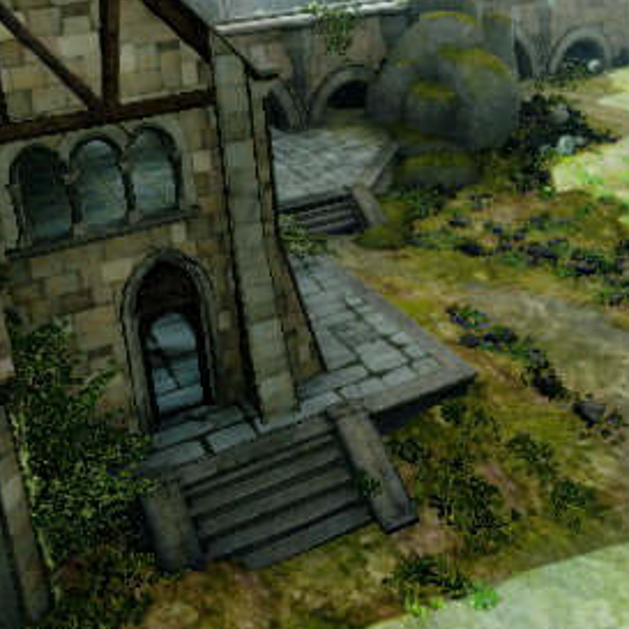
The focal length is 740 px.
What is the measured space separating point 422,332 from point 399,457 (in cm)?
334

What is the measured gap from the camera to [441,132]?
98.8 feet

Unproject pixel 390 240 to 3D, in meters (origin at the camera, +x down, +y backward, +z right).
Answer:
(-2.60, -24.61, 2.49)

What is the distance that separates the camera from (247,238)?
14.2 m

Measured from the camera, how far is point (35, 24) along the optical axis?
36.1 ft

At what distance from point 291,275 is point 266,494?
13.3 feet

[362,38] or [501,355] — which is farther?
[362,38]

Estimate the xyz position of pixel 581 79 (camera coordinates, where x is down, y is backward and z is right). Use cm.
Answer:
(-1224, -3688, 1382)

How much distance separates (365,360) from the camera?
1694 cm

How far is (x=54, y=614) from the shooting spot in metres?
12.4

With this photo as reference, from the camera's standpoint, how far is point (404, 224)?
25599 millimetres

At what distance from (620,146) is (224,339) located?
1976 cm

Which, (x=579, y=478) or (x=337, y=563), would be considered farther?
(x=579, y=478)

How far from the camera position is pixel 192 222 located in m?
13.8

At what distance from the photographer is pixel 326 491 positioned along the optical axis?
14.8m

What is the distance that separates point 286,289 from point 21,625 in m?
7.06

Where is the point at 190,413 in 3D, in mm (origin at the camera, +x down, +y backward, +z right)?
(1844, -15755, -2564)

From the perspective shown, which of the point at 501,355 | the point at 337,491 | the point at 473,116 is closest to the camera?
the point at 337,491

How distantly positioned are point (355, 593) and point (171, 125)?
8.41 m

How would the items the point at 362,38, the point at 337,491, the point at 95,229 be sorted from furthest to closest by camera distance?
the point at 362,38
the point at 337,491
the point at 95,229

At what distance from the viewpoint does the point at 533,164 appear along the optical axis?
2742 cm

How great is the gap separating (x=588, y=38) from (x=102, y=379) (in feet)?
115
